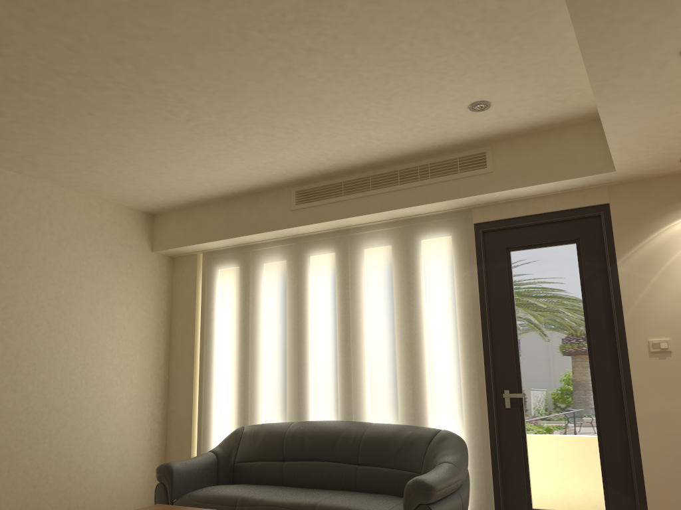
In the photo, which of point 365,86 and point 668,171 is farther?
point 668,171

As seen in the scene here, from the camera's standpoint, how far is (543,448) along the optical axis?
4.28 m

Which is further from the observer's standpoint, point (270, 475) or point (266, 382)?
point (266, 382)

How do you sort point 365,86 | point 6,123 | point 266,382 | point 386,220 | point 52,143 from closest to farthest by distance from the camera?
point 365,86, point 6,123, point 52,143, point 386,220, point 266,382

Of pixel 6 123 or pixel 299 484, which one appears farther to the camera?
pixel 299 484

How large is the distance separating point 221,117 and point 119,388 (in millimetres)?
2983

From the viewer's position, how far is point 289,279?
18.2 ft

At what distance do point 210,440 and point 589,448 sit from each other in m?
3.40

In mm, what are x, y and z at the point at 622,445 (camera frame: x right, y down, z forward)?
(1916, 1301, 4013)

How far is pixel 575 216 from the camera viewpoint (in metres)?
4.40

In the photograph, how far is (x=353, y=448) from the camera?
4.47 metres

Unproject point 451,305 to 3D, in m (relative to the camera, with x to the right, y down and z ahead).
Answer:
(0.89, 0.40, 4.74)

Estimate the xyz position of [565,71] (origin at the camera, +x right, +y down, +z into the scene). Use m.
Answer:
(1.33, -1.09, 3.50)

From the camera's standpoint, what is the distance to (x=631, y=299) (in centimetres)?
412

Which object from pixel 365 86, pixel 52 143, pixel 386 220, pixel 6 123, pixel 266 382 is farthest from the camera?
pixel 266 382

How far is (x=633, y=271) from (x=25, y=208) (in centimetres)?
480

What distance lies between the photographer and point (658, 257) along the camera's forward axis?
409cm

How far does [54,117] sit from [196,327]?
2.73 m

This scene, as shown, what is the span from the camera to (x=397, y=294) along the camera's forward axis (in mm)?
4986

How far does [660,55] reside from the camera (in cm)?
260

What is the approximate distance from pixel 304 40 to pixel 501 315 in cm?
259

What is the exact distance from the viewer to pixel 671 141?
3551 millimetres

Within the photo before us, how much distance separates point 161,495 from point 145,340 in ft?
5.89
